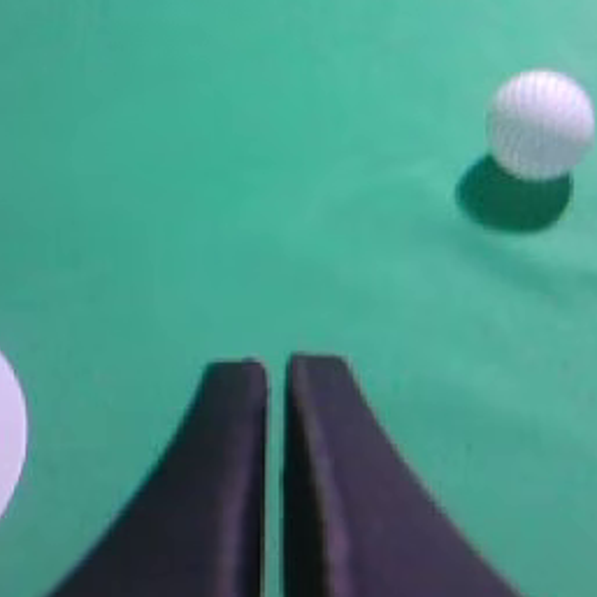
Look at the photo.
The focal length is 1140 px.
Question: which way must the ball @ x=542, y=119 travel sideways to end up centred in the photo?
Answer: left

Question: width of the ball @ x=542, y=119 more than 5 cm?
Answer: no

